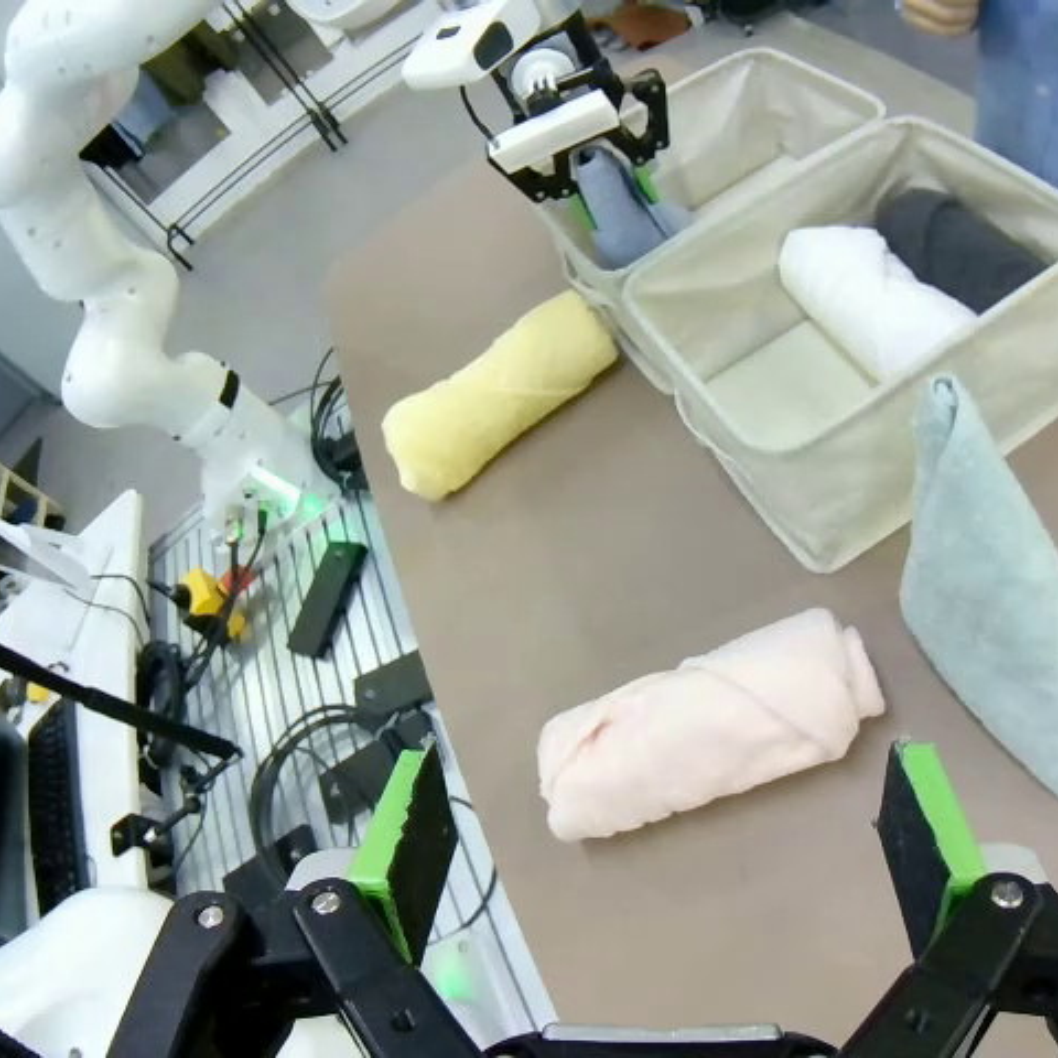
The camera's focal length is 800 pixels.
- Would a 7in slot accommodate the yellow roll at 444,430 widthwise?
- Yes
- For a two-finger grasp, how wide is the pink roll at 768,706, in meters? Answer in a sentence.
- The pink roll at 768,706 is approximately 0.084m in width.
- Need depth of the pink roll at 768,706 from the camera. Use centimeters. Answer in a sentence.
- The estimated depth of the pink roll at 768,706 from the camera is 44.3cm.
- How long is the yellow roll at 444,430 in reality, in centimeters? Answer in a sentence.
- Physically, the yellow roll at 444,430 is about 21.7cm in length.
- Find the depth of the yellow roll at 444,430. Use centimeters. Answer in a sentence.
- Along the camera's viewing axis, the yellow roll at 444,430 is 67.2cm out.
